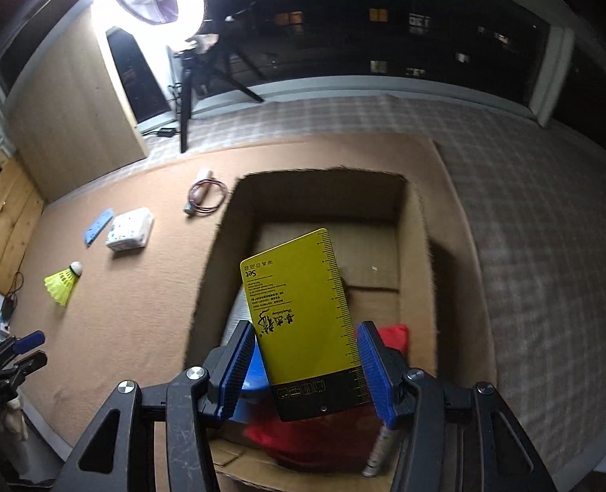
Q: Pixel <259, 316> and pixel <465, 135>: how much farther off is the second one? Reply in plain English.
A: I'd say 21.2 centimeters.
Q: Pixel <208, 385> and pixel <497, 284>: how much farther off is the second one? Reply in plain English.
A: I'd say 13.5 centimeters.
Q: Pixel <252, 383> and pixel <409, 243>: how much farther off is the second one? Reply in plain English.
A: I'd say 7.2 centimeters.
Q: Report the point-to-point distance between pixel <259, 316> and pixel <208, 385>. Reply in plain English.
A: Looks like 5.2 centimeters.
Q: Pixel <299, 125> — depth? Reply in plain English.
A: 38.2 centimeters, roughly.
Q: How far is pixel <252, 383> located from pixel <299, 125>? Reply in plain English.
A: That's roughly 38.3 centimeters.
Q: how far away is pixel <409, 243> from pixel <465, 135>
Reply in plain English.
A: 29.9 centimeters or so.
